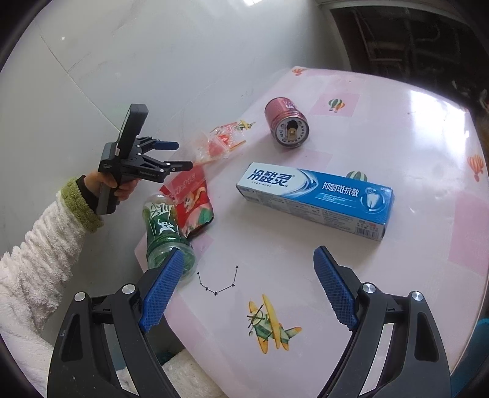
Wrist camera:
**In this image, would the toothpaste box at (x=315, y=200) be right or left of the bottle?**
right

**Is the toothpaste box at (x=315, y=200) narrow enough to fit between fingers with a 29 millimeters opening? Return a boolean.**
false

